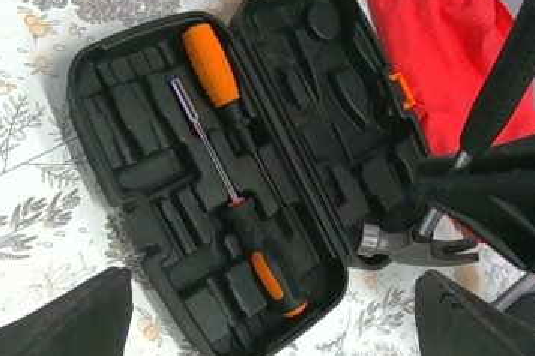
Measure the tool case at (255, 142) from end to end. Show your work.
Real span ≈ 25.4 cm
Opposite edges: (185, 12), (340, 299)
Span in pixels = √((340 - 185)² + (299 - 12)²) = 326 px
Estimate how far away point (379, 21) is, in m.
0.593
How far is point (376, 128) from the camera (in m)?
0.561
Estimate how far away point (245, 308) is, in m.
0.426
